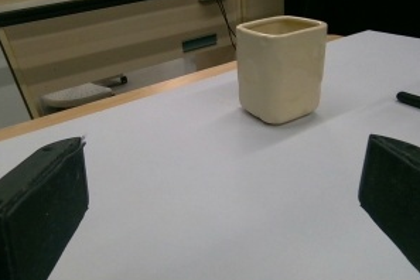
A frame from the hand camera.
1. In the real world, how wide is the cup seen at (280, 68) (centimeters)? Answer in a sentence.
To fit around the cup seen at (280, 68), the fingers should spread 9.6 cm.
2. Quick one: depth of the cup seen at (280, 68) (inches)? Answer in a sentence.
The cup seen at (280, 68) appears at a camera distance of 12.7 in.
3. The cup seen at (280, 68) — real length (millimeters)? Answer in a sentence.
Based on the photo, the length of the cup seen at (280, 68) is estimated at 136 mm.
